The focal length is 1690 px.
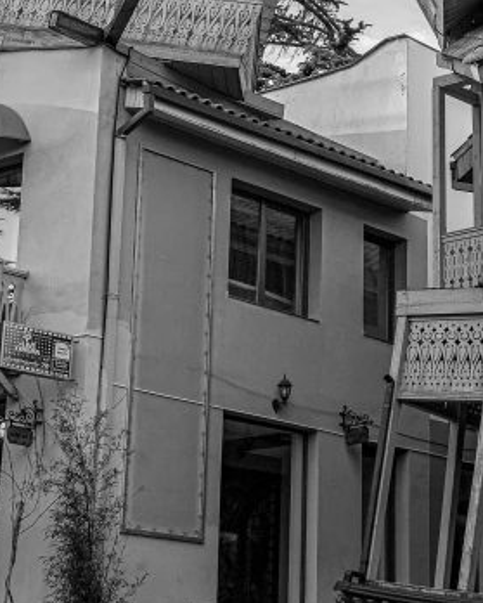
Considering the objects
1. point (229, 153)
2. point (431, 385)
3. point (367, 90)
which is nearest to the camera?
point (431, 385)

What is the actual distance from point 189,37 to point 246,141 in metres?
1.59

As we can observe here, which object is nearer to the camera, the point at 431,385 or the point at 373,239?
the point at 431,385

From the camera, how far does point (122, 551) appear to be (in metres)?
17.9

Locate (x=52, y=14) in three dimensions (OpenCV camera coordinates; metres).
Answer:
(-2.01, -3.05, 18.03)

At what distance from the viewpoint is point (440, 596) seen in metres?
15.1

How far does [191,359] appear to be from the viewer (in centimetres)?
1924

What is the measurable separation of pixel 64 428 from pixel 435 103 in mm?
5401

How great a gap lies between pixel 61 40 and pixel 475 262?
585cm

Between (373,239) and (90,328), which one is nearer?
(90,328)

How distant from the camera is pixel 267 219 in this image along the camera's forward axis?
21.1m

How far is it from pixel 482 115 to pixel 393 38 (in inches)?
398

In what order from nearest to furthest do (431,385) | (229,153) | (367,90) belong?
(431,385), (229,153), (367,90)

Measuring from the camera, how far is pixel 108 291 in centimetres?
1844

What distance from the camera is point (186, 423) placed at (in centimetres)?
1903

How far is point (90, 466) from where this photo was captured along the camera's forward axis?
57.8 feet

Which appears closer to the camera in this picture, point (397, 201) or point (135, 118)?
point (135, 118)

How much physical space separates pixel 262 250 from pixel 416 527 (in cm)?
424

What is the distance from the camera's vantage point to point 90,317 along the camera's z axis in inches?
719

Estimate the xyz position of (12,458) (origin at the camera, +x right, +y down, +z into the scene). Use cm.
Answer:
(-244, 167, 1844)

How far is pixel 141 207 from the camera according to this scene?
18.9 metres

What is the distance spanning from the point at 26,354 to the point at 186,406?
86.3 inches

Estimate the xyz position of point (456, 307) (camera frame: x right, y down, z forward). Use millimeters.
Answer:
(2165, 64, 17034)
